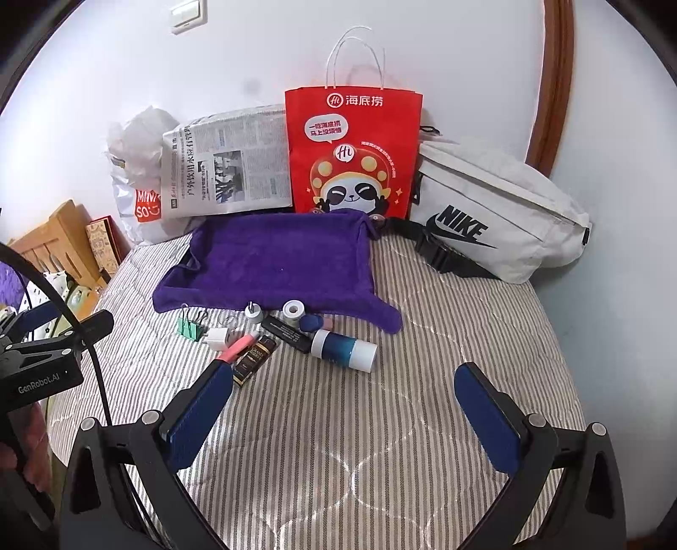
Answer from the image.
[request] please estimate depth for the spot at pixel <450, 493>
1) 12 in
2) 8 in
[reply] 2
[request] please estimate depth for the spot at pixel <249, 443>
1) 9 in
2) 23 in
3) 6 in
4) 15 in
[reply] 1
[request] please estimate depth for the spot at pixel <173, 163>
1) 10 in
2) 7 in
3) 4 in
4) 16 in
[reply] 4
[request] please estimate depth for the spot at pixel <284, 238>
1) 38 in
2) 19 in
[reply] 2
[request] please estimate depth for the spot at pixel <172, 263>
1) 18 in
2) 84 in
3) 39 in
[reply] 1
[request] please estimate depth for the spot at pixel <218, 342>
1) 12 in
2) 2 in
3) 3 in
4) 7 in
[reply] 1
[request] How far is the spot at pixel <284, 238> from the spot at pixel <173, 163>?
1) 49 in
2) 24 in
3) 11 in
[reply] 3
[request] How far is the spot at pixel <518, 234> from where the picture was taken?
1) 14 in
2) 29 in
3) 6 in
4) 62 in
[reply] 1
